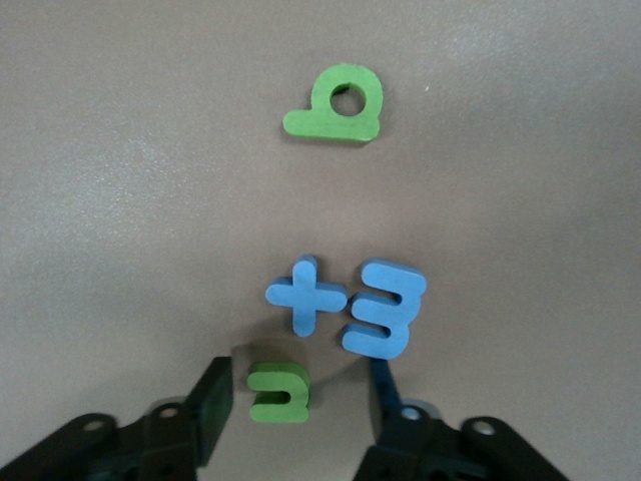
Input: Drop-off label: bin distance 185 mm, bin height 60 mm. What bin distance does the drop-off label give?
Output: 185 mm
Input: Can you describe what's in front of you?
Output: Four letter and symbol pieces lie on a plain greyish-beige surface: two green and two blue. One green piece is at the top, the two blue ones are close together below it, and the other green one is between the black gripper fingers at the bottom.
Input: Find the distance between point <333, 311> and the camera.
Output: approx. 14.4 cm
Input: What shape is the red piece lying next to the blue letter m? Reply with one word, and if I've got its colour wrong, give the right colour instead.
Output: Blue
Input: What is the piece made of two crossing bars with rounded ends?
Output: A plus sign
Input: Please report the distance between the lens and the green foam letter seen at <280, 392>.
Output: approx. 16.2 cm
